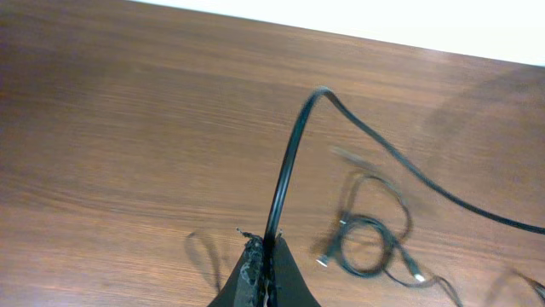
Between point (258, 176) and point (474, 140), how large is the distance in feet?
1.353

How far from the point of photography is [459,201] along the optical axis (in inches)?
18.34

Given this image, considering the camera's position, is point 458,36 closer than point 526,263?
No

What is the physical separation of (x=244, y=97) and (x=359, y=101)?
215 millimetres

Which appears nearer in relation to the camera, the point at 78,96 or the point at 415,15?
the point at 78,96

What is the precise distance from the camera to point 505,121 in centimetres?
53.8

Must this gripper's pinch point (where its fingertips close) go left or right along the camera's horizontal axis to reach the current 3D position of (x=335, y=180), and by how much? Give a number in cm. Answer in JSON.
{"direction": "right", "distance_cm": 10.4}

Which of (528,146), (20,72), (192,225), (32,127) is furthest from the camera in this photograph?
(528,146)

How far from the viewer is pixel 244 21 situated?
56.3cm

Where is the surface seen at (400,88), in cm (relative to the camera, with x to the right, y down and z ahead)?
(25.1, -12.9, 54.1)

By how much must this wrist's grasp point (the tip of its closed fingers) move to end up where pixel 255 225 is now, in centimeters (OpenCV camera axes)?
(-2.6, 7.5, 32.6)

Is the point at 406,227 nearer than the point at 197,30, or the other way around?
the point at 406,227

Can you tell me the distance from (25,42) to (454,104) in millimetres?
812

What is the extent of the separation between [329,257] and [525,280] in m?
0.317

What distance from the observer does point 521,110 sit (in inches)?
21.70

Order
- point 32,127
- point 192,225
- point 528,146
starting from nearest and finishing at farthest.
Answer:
point 192,225 < point 32,127 < point 528,146

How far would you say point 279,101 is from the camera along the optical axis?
50.3cm

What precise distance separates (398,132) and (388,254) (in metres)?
0.216

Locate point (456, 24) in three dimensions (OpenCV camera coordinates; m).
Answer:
(0.355, -0.250, 0.528)

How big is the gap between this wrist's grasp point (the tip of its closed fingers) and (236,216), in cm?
33.8

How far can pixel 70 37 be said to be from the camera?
0.507 meters

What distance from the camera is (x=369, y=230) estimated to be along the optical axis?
435 millimetres

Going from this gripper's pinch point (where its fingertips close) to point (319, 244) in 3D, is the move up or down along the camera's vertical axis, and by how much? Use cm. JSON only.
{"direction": "down", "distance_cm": 10.4}

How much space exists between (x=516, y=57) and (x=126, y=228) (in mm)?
821

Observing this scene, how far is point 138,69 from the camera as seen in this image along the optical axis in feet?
1.632

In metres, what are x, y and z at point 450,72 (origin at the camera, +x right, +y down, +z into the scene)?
(0.367, -0.169, 0.569)

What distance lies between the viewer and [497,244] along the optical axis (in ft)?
1.469
